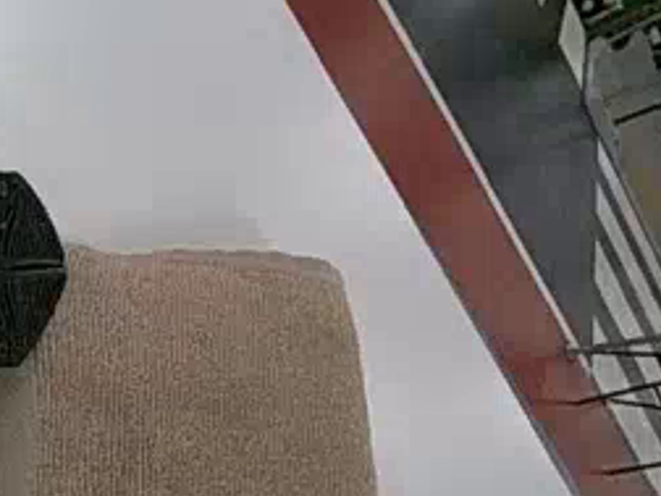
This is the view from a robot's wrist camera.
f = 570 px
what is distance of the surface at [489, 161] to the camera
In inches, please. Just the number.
120.4

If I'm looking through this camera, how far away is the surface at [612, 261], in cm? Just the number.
446.1

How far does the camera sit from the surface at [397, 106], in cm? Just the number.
240.2

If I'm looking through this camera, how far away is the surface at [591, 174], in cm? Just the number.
475.2

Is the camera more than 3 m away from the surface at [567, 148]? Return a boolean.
True

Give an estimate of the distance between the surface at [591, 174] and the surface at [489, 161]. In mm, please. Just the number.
2082

